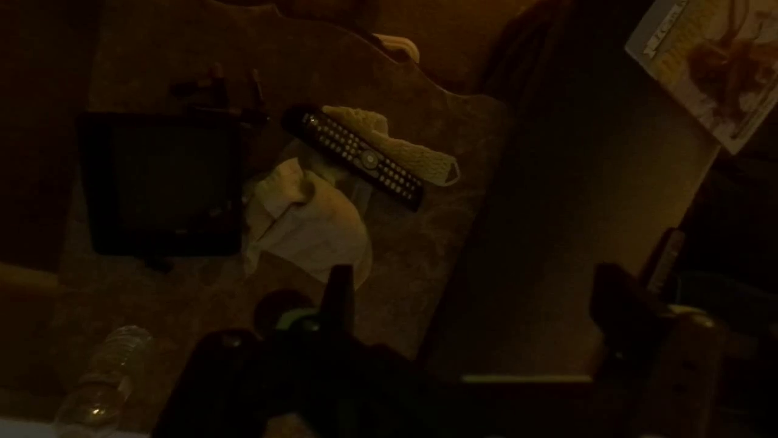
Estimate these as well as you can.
If a divider were set up midway between the remote control and the book, which compartment would the book end up in, from the camera's view: left or right?
[A] right
[B] left
-> [A]
If the book is pushed straight away from the remote control, which way does the book slide in the image, left or right?
[A] right
[B] left
-> [A]
Suppose the gripper picks items starting from the bottom of the frame and working up. Which of the book or the remote control does it pick first?
[A] the remote control
[B] the book
-> [A]
